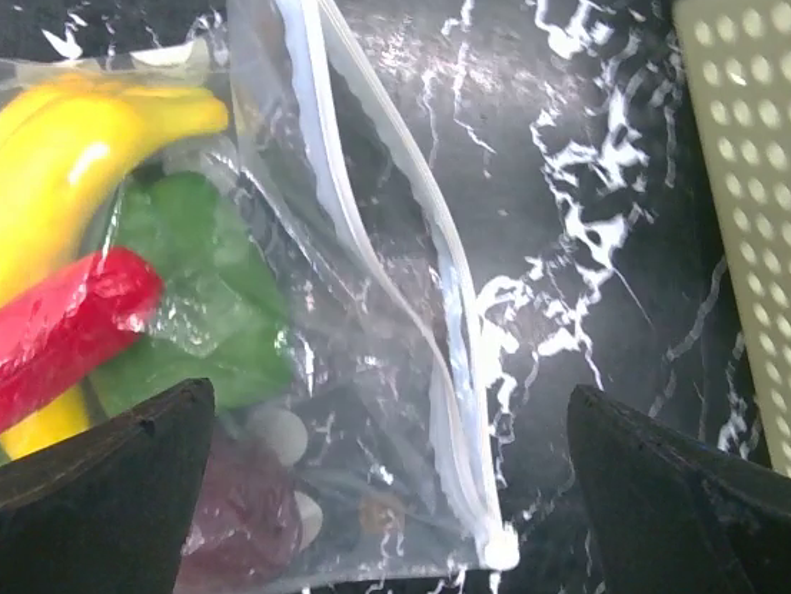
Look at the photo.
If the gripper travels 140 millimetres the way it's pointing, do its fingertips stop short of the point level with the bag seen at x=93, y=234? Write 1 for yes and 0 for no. 0
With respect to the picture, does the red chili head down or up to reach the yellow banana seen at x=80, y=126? up
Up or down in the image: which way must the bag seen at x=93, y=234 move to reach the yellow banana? up
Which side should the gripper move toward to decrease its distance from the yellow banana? left
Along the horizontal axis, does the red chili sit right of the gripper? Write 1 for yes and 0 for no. 0
